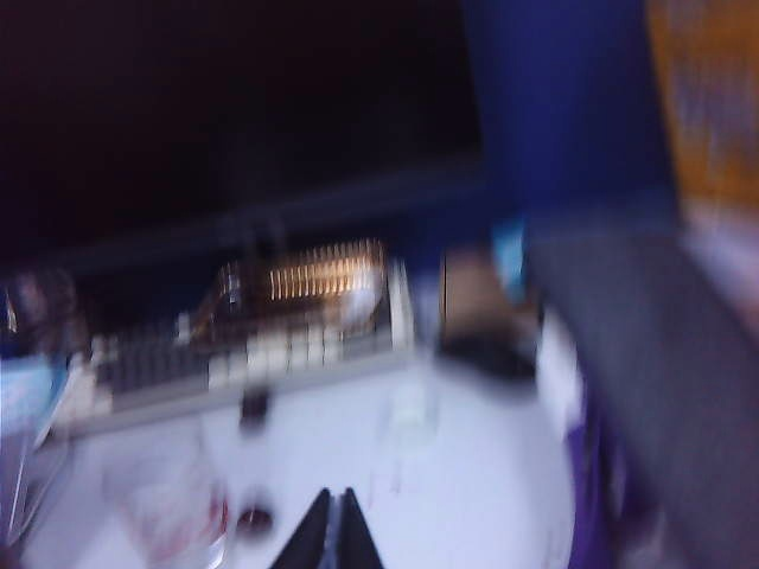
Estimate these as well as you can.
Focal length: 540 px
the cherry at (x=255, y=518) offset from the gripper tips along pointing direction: 9 inches
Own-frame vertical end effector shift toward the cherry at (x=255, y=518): Down
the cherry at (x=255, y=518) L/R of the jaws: Left
